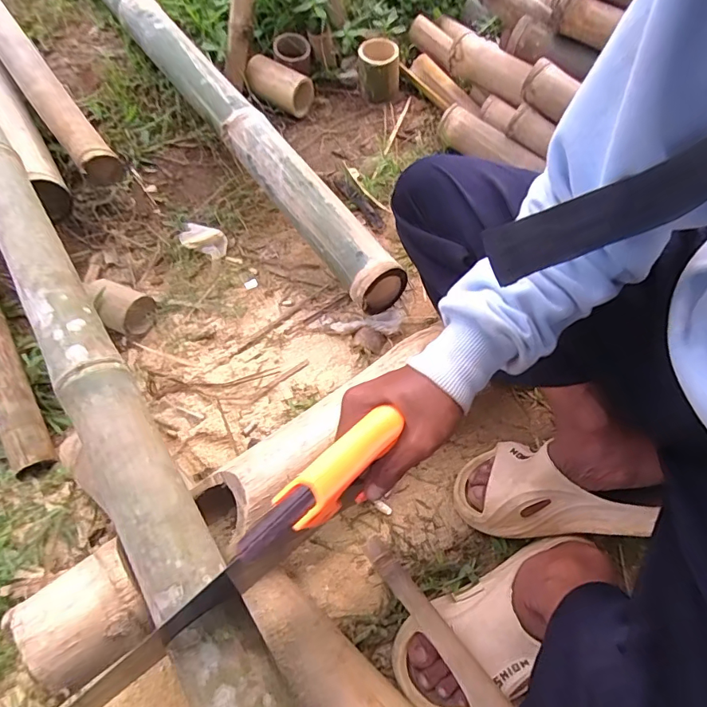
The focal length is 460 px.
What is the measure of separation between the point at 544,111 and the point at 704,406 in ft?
2.160

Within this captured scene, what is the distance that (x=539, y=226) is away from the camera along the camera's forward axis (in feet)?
0.872

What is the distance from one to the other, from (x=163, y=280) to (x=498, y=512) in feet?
2.121

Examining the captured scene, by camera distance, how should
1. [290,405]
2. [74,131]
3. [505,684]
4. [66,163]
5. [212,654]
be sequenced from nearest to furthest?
[212,654], [505,684], [290,405], [74,131], [66,163]

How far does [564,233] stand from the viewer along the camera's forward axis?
0.855ft

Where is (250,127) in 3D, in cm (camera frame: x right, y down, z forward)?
(-16.4, -37.0, 77.4)

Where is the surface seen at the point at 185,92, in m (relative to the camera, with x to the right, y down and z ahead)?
(-0.307, -0.484, 0.887)

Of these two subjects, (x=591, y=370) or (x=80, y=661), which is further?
(x=591, y=370)

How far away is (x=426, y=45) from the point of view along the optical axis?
3.207ft

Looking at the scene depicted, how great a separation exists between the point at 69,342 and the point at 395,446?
37.3 cm

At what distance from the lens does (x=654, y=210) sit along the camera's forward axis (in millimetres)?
244

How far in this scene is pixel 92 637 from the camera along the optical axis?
0.383m

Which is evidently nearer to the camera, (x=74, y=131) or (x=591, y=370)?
(x=591, y=370)

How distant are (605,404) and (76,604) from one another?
51.2 centimetres

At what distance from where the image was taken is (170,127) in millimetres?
956

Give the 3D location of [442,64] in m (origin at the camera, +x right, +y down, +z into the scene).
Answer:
(0.190, -0.602, 0.949)

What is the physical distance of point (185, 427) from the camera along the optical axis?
0.652 metres

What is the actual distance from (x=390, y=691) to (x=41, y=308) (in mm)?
534

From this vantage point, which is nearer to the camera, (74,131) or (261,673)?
(261,673)

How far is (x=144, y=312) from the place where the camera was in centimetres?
74.3

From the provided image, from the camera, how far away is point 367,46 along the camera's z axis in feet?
3.063

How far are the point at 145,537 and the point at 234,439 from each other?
24.7 cm

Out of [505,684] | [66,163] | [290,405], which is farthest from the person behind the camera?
[66,163]
